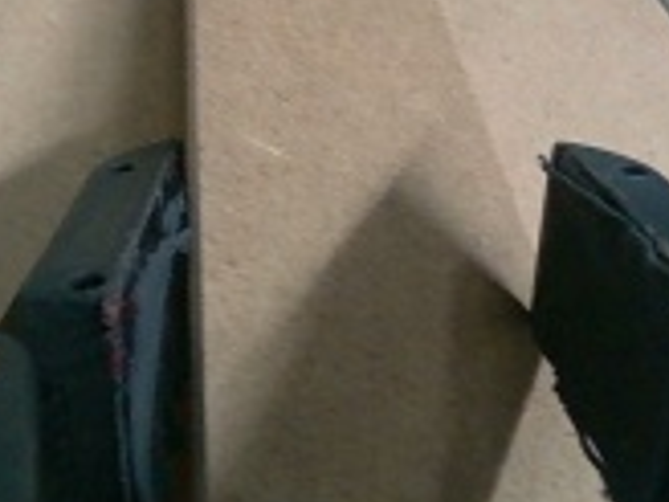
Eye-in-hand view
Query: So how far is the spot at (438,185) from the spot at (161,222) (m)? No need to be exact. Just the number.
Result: 0.04
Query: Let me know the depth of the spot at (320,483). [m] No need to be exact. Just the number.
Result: 0.08
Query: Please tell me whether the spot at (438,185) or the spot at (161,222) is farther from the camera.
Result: spot at (438,185)
